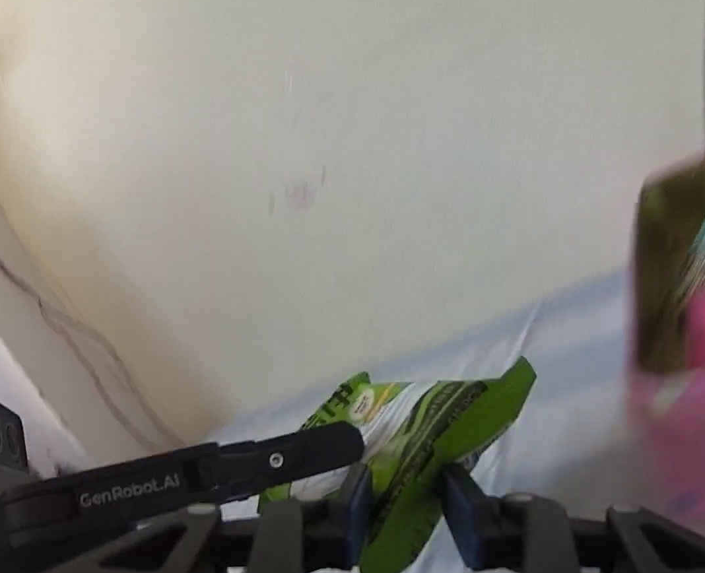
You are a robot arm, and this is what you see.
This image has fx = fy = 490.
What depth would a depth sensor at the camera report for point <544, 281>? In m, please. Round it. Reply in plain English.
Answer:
0.45 meters, roughly.
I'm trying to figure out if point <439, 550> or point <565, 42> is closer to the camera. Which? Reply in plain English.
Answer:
Point <439, 550>, it seems.
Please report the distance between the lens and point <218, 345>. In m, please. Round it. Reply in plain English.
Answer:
About 0.69 meters from the camera.
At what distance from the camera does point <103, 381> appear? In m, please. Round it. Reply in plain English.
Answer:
About 0.82 meters from the camera.
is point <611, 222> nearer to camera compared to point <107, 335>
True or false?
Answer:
True.
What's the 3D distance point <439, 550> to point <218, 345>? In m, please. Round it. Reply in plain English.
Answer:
Around 0.52 meters, point to point.
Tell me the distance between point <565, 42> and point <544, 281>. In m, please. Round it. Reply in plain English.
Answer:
That's roughly 0.23 meters.
